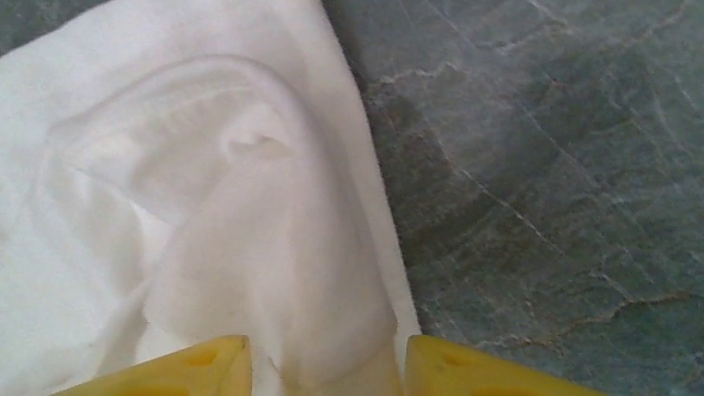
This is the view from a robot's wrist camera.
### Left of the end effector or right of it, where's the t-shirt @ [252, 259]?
left

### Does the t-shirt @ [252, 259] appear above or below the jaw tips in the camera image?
above

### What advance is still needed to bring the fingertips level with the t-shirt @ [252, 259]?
0.027 m

